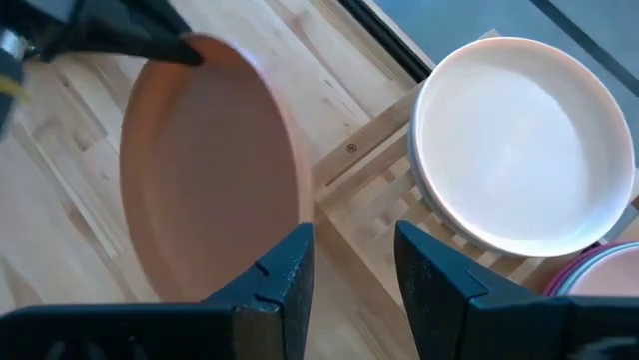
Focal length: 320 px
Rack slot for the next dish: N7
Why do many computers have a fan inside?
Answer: The fan moves air through the computer to keep its parts from overheating.
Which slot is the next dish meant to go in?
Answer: slot N7
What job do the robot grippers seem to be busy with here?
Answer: They seem to be handling dishes and putting them on or taking them off a rack.
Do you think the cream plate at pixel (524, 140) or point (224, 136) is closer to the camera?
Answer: Point (224, 136).
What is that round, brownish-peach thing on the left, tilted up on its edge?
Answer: a plate
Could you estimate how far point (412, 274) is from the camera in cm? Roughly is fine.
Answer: 9 centimeters.
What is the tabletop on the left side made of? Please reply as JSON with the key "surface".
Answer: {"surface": "light wood"}
